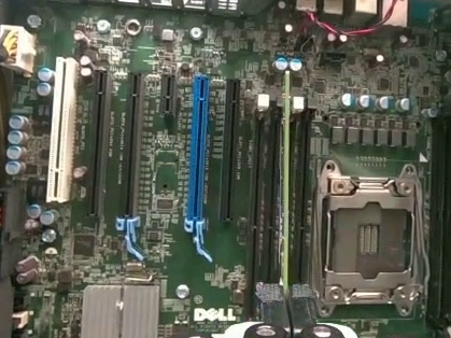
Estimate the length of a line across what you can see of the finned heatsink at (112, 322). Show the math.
Actual size ≈ 4.4 cm
Opposite edges: (82, 322), (157, 322)
Size in pixels = 157 - 82 = 75 px
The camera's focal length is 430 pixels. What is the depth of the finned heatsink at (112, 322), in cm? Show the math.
Depth = focal length × actual size / size in pixels = 430 × 4.4 / 75 = 25.2 cm
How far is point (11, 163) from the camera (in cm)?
24.9
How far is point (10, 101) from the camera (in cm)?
25.5
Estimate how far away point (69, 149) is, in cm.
25.4
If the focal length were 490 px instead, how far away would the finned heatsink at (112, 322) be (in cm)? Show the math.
Depth = focal length × actual size / size in pixels = 490 × 4.4 / 75 = 28.7 cm
